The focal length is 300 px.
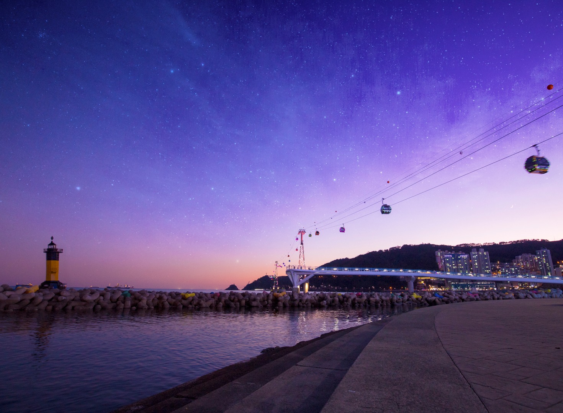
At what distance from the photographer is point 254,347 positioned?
454 inches

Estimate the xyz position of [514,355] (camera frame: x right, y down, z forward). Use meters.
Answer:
(3.91, 2.51, 5.09)

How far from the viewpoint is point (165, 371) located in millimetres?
8211

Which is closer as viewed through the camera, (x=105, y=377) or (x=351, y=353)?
(x=351, y=353)

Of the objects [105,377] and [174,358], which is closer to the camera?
[105,377]

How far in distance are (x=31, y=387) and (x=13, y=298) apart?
2270 centimetres

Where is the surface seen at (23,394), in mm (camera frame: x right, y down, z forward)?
(-5617, 4099, 6582)

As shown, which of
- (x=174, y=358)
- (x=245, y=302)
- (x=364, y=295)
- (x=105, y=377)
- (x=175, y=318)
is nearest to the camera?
(x=105, y=377)

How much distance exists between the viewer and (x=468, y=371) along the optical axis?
13.2 feet

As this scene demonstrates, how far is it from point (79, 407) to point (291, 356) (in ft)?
14.8

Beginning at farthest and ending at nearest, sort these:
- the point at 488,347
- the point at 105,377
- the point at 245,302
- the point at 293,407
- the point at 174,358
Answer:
the point at 245,302, the point at 174,358, the point at 105,377, the point at 488,347, the point at 293,407

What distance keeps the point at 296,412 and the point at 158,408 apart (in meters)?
2.79

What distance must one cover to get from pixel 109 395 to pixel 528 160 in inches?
732

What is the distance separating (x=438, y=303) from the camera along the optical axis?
1483 inches

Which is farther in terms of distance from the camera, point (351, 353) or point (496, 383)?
point (351, 353)

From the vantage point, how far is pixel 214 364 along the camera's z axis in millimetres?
9039

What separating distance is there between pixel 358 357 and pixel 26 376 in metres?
8.49

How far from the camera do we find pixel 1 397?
636cm

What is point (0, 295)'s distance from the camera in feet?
76.1

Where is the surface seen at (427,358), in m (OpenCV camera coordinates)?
(2.27, 2.37, 4.71)

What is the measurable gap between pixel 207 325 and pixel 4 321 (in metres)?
11.3

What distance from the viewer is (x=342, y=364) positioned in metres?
5.40

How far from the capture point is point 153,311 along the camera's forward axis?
2559 cm
